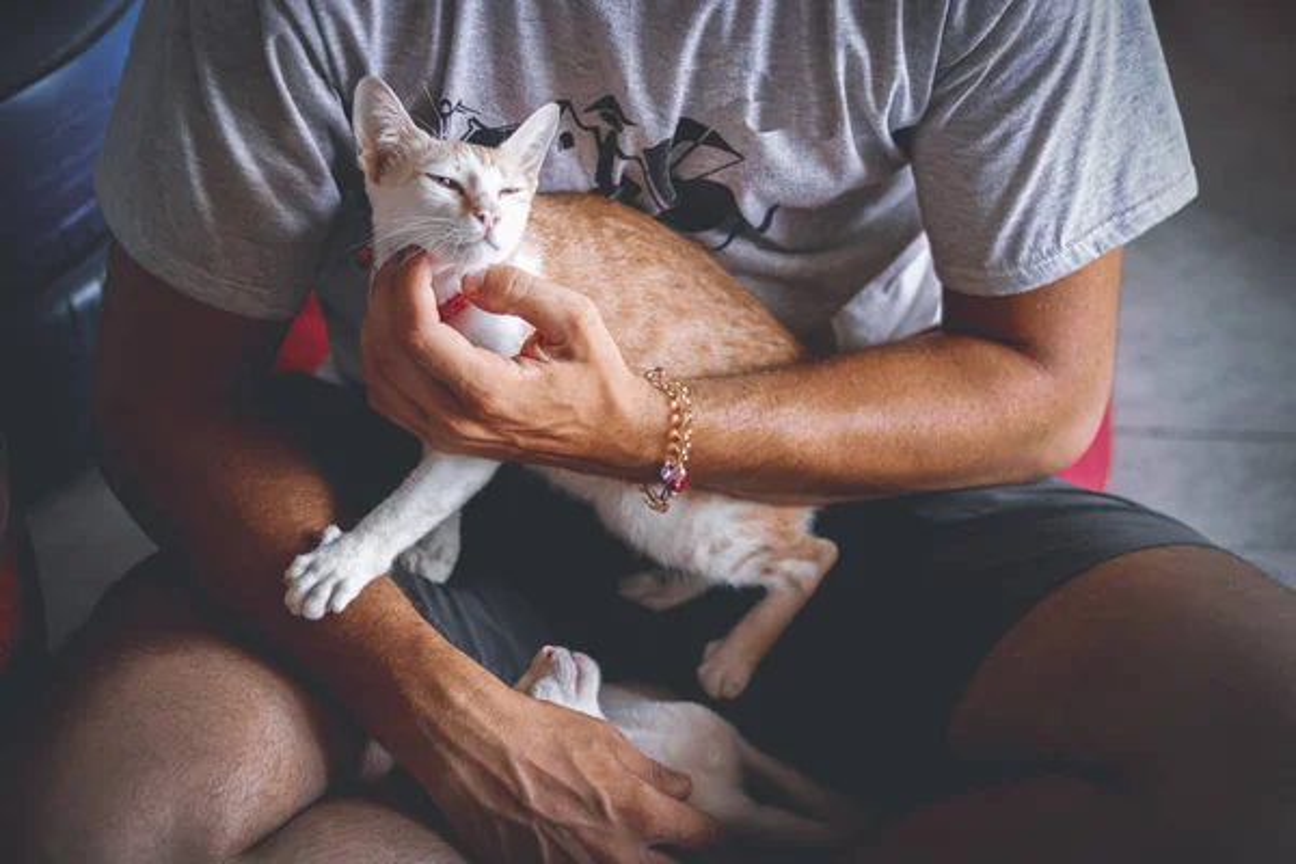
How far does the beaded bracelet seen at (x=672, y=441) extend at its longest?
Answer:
7.3 centimetres.
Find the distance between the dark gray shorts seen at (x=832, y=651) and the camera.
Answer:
104.3 centimetres.
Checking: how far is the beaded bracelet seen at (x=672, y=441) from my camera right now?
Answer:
97.5 centimetres.
